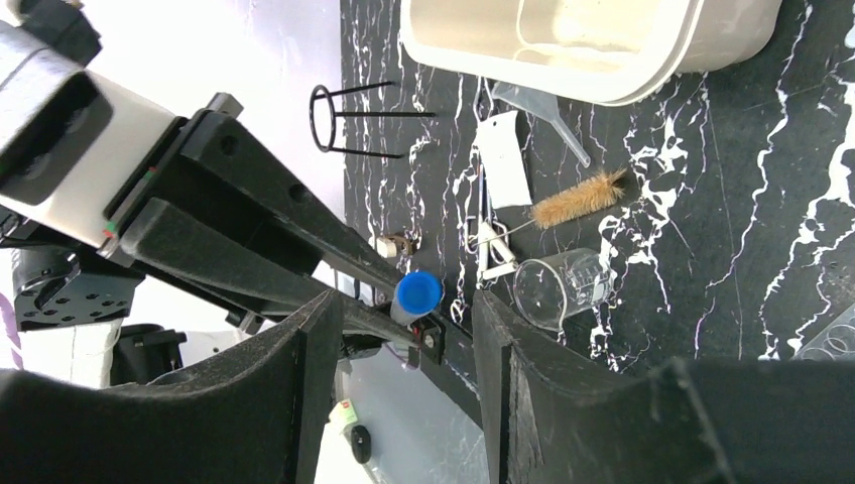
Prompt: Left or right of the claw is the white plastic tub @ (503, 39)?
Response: right

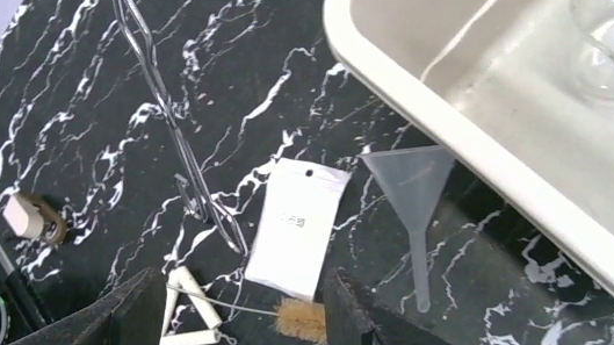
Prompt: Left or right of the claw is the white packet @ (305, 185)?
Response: right

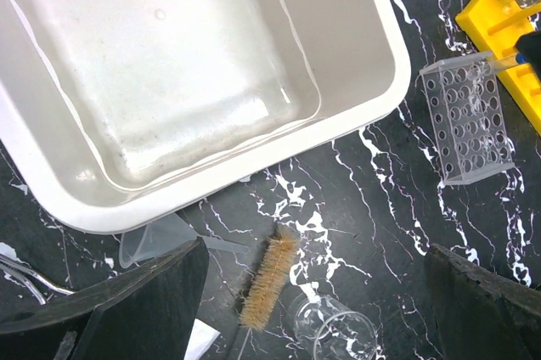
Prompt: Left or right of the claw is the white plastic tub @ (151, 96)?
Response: left

